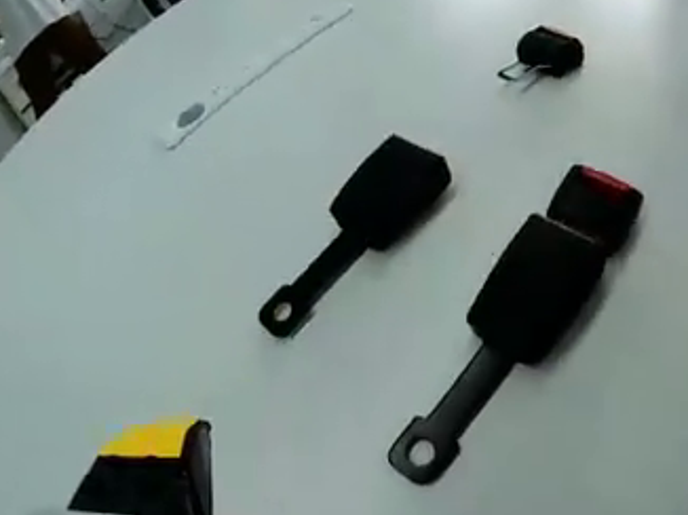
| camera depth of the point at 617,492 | 16 cm |
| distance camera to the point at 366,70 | 42 cm |
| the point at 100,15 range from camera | 258 cm |
